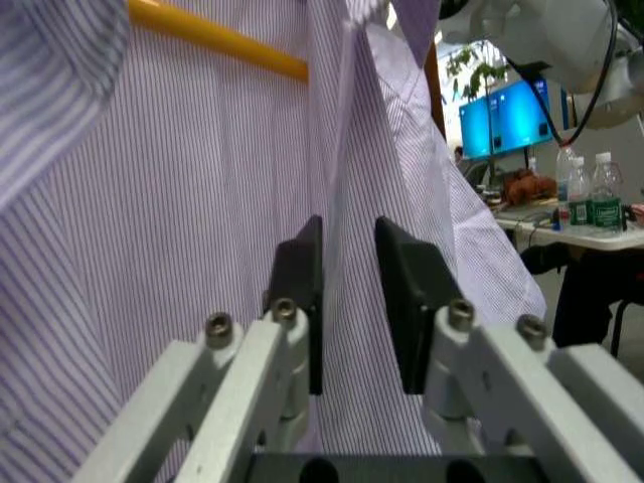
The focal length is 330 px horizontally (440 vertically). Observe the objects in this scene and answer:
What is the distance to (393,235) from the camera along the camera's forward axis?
0.413 feet

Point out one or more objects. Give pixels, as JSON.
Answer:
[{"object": "distant bottles", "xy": [597, 196]}]

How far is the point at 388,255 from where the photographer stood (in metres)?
0.12
